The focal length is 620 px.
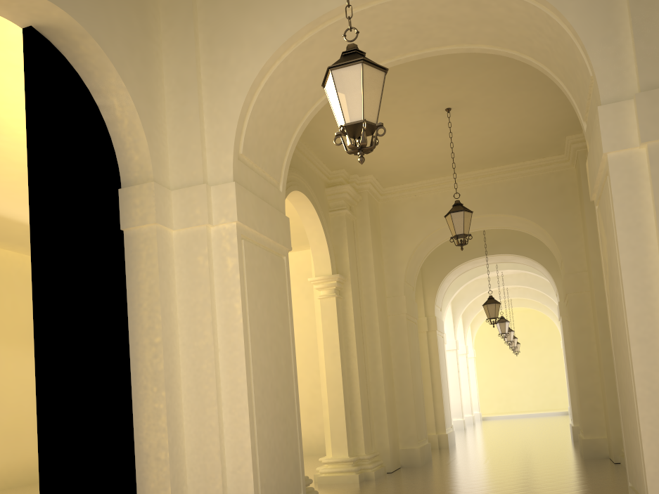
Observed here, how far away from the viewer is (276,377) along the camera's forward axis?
690cm

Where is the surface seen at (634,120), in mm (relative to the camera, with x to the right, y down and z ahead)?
(2611, -1066, 5481)

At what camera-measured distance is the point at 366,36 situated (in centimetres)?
727

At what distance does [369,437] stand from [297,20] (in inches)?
345

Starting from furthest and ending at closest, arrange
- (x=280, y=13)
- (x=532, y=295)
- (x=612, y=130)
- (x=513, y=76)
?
1. (x=532, y=295)
2. (x=513, y=76)
3. (x=280, y=13)
4. (x=612, y=130)

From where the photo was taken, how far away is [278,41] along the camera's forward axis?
270 inches

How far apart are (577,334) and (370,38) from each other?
28.3 ft

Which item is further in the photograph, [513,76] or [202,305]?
[513,76]

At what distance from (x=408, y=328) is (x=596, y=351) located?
163 inches

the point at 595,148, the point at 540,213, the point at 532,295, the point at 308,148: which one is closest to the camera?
the point at 595,148

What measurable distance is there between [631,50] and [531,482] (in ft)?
23.4

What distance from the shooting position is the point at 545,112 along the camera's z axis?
38.7 ft

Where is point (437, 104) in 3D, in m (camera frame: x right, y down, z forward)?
(1.87, -2.42, 11.17)

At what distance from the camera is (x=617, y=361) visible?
6005 millimetres

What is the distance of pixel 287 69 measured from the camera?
7183 millimetres

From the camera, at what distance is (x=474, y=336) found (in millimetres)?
34397

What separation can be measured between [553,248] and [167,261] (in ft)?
34.6

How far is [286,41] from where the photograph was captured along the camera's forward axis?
685cm

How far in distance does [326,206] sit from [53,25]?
8041 mm

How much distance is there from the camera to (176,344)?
20.8 ft

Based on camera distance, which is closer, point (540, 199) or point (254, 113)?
point (254, 113)

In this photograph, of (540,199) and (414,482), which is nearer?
(414,482)

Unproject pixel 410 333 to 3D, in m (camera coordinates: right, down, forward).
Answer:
(1.94, 2.06, 14.65)
